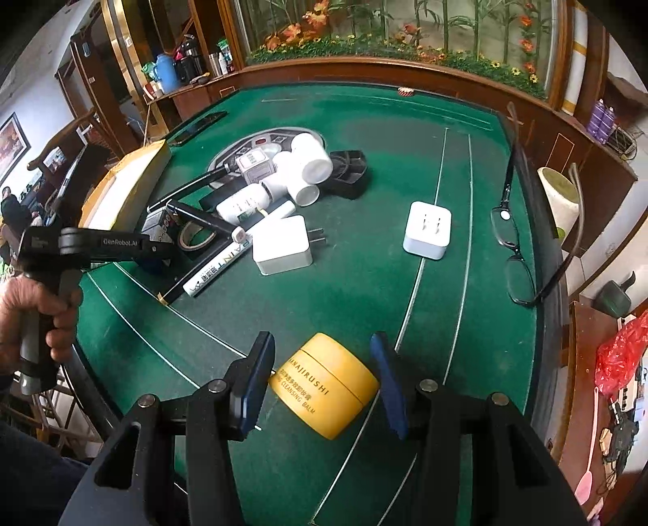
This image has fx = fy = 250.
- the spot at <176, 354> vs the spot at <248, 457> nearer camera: spot at <248, 457>
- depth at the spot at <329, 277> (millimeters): 218
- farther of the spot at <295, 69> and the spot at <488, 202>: spot at <295, 69>
